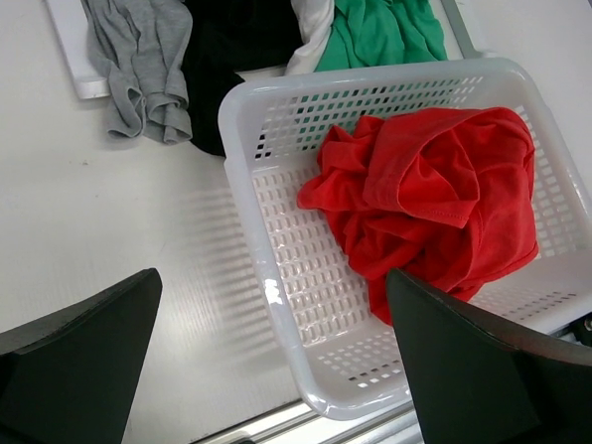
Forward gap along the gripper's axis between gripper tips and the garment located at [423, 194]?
~5.5in
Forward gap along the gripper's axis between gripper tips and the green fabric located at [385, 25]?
~14.7in
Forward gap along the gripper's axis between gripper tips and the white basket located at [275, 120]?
~8.4in
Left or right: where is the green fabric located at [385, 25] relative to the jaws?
right
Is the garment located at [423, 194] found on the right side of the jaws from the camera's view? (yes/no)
yes
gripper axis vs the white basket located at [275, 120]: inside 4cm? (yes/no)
no
